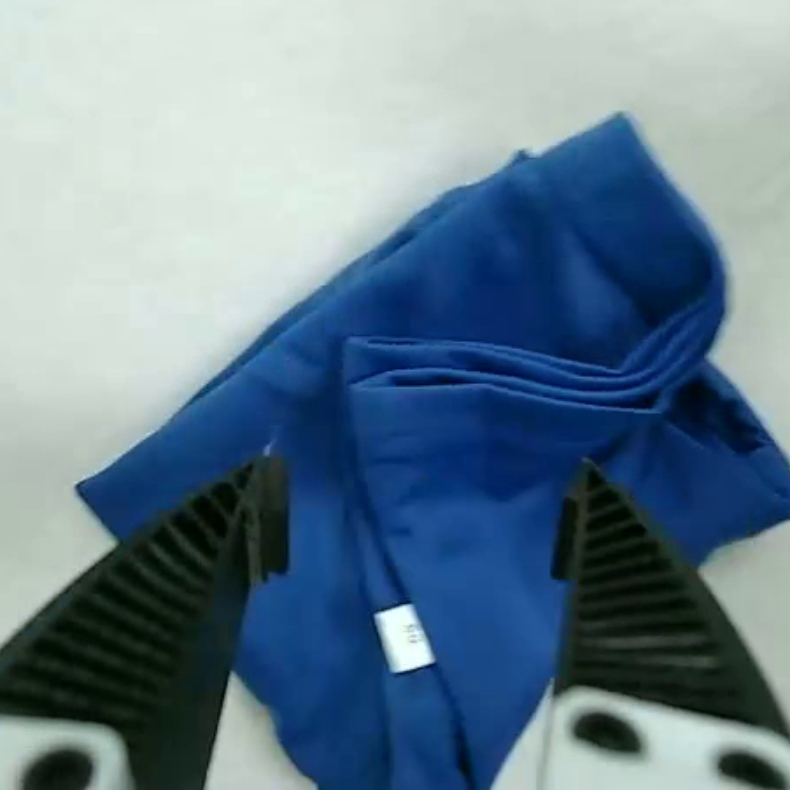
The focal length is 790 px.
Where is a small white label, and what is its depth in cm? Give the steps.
Pixel: (405, 638)
Edges: (393, 608), (414, 670)
Size in the image = sqrt((414 - 393)**2 + (670 - 608)**2) = 65 px
Actual size ~ 1.8 cm
Distance from the camera = focal length * actual size / size in the image = 790 * 1.8 / 65 = 21.9 cm
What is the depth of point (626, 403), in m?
0.210
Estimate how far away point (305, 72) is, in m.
0.225
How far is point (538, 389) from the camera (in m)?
0.207
